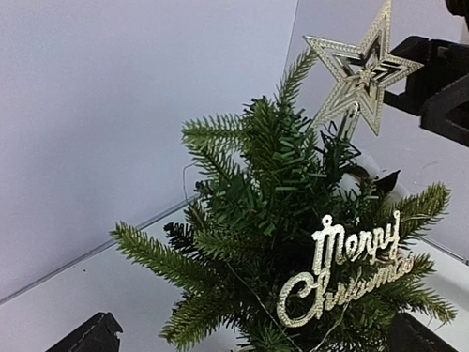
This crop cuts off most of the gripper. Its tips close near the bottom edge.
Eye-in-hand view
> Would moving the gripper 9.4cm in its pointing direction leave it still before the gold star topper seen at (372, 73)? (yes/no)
yes
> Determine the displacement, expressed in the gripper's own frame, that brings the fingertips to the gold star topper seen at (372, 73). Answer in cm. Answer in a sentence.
The fingertips will meet the gold star topper seen at (372, 73) after a gripper-frame move of 7.1cm right, 6.5cm up and 12.6cm forward.
